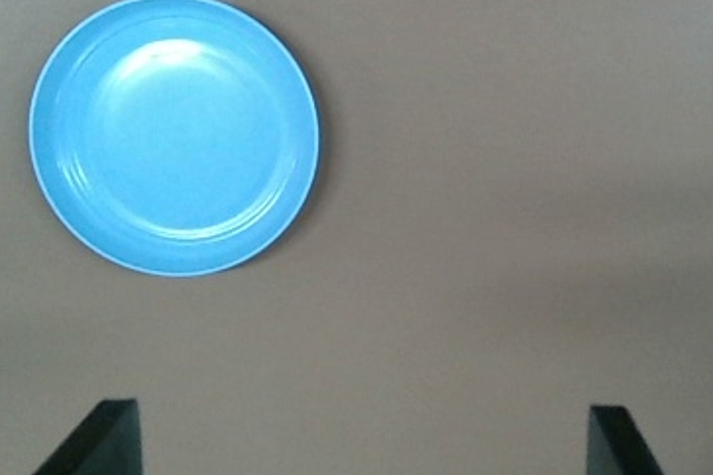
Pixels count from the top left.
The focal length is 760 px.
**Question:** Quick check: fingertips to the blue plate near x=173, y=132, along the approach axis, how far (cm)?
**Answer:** About 38.6 centimeters

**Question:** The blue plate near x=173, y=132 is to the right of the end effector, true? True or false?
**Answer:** False

